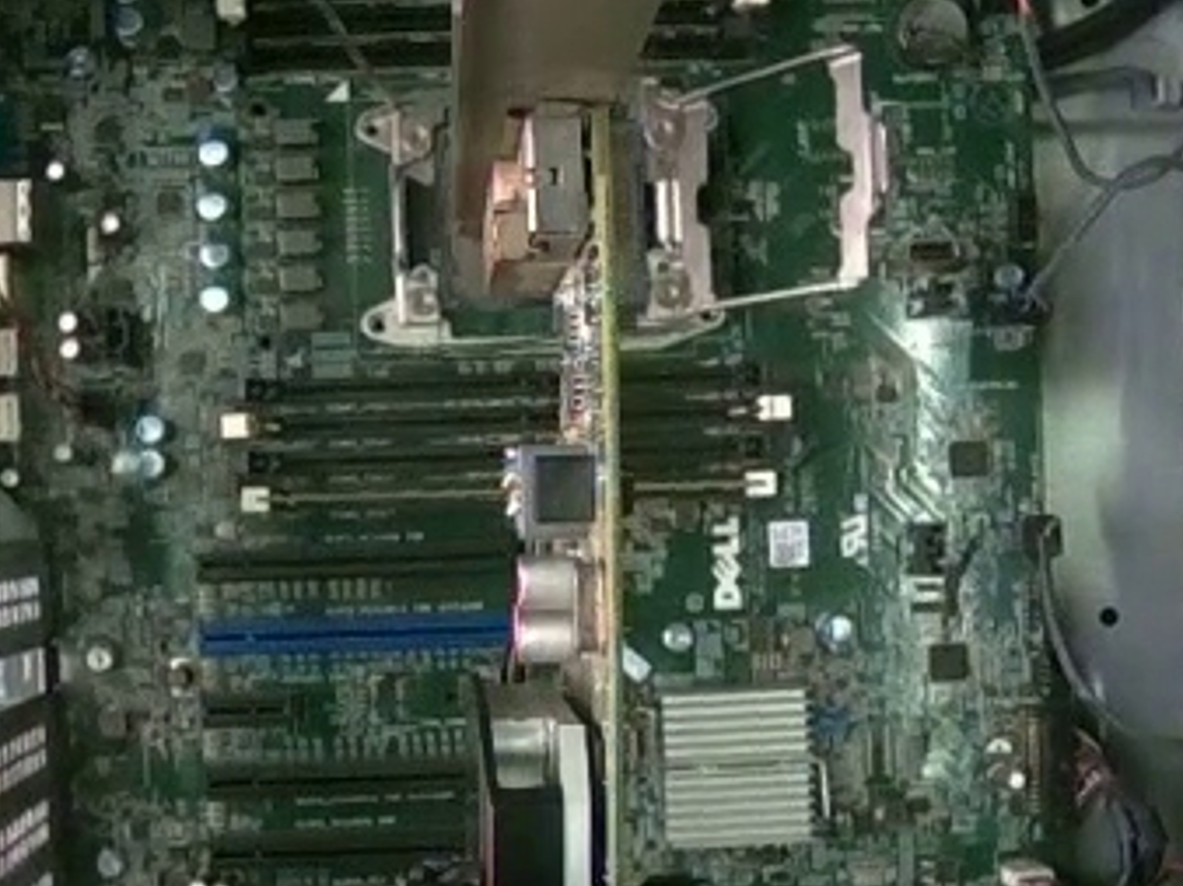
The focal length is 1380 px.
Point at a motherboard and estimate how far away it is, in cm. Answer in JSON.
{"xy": [288, 464], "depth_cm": 38.6}
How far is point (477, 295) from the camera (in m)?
0.39
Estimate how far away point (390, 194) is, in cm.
39.1
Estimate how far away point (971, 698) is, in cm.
39.5
